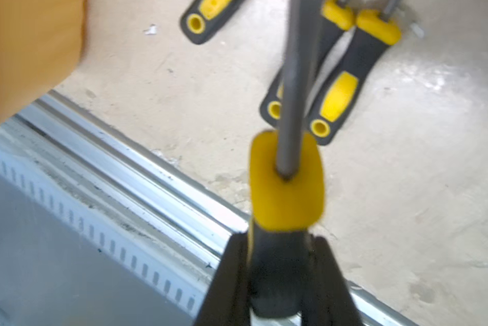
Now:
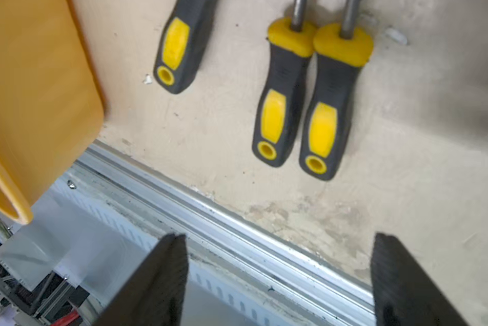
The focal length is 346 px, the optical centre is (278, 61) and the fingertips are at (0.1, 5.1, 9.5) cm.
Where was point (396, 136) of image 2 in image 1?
[389, 115]
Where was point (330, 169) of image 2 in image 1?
[330, 134]
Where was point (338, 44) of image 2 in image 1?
[377, 24]
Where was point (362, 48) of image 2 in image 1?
[396, 31]
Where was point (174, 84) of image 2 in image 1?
[201, 33]
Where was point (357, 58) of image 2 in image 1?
[390, 38]
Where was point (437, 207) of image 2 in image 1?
[403, 182]
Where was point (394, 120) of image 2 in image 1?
[392, 101]
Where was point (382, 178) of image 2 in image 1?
[363, 153]
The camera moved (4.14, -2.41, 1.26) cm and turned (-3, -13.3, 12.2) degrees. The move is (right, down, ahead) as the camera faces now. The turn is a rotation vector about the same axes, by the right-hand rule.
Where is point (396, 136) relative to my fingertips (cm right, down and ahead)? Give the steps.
Same point in image 1: (389, 115)
Lens distortion: small
Without the rotation = (389, 115) rotated by (3, 13.3, -12.2) degrees = (494, 65)
Disparity in x = 494 - 396 = 98 px
Pixels from centre = 494 - 278 = 216 px
Depth = (focal length × move right - pixels from centre × move ahead) / disparity = (346 × 4.14 - 216 × 1.26) / 98 = (1432.44 - 272.16) / 98 = 1160.28 / 98 = 11.8 cm
Right of the camera ≈ 4.0 cm
Down from the camera ≈ 2.4 cm
Offset = (right, down, depth) - fingertips = (4.0, 2.4, 11.8) - (0.1, 5.1, 9.5) = (3.9, -2.7, 2.3) cm
Would the fingertips close on that exact spot? no
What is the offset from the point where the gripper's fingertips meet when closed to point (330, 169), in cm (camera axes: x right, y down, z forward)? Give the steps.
Same point in image 1: (330, 134)
Lens distortion: small
Without the rotation = (330, 134) rotated by (3, 13.3, -12.2) degrees = (429, 97)
Disparity in x = 429 - 330 = 99 px
Pixels from centre = 429 - 278 = 151 px
Depth = (focal length × move right - pixels from centre × move ahead) / disparity = (346 × 4.14 - 151 × 1.26) / 99 = (1432.44 - 190.26) / 99 = 1242.18 / 99 = 12.5 cm
Right of the camera ≈ 1.9 cm
Down from the camera ≈ 3.6 cm
Offset = (right, down, depth) - fingertips = (1.9, 3.6, 12.5) - (0.1, 5.1, 9.5) = (1.8, -1.5, 3.0) cm
Would the fingertips close on that exact spot? no
